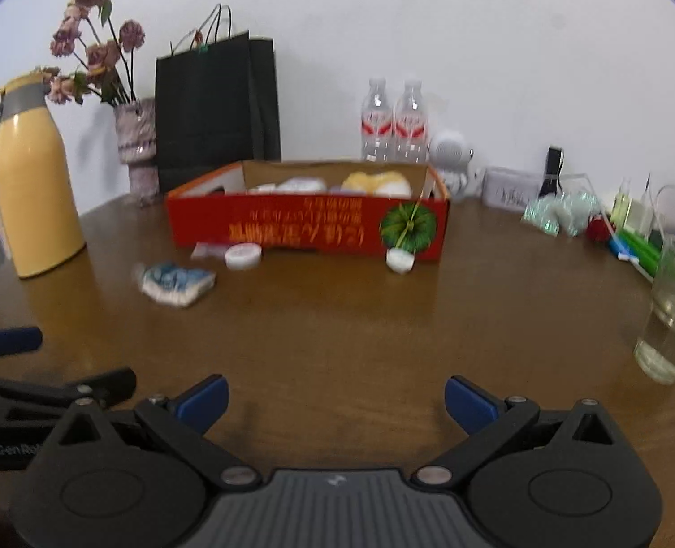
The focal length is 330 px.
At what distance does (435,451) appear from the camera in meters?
0.15

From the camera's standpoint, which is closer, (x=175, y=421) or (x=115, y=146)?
(x=175, y=421)

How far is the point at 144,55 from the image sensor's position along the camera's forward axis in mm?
617

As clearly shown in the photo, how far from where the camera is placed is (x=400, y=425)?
0.562 ft

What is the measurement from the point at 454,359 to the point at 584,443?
169 mm

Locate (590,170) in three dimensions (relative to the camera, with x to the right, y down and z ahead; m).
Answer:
(0.544, -0.237, 0.543)

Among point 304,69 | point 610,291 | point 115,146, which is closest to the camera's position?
point 610,291

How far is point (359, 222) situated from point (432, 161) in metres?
0.33

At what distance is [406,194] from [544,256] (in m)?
0.20

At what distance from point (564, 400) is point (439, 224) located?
0.680 feet

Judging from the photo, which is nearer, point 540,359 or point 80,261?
point 540,359

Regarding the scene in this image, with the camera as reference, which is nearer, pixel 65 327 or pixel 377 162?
pixel 65 327

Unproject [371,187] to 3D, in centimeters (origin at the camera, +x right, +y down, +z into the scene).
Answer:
(4.9, -12.4, 46.7)

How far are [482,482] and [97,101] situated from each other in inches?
44.29

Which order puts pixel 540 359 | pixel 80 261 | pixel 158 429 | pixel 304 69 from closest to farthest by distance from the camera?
pixel 158 429, pixel 540 359, pixel 80 261, pixel 304 69

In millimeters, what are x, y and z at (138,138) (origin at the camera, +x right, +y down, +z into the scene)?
(-444, -312, 606)

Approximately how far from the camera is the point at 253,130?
558mm

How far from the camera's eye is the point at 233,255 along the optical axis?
13.85 inches

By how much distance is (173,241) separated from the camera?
1.391 feet

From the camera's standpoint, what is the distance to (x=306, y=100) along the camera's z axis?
626mm

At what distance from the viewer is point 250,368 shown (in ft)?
0.70

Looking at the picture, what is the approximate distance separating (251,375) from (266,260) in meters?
0.17

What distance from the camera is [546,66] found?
0.47 metres
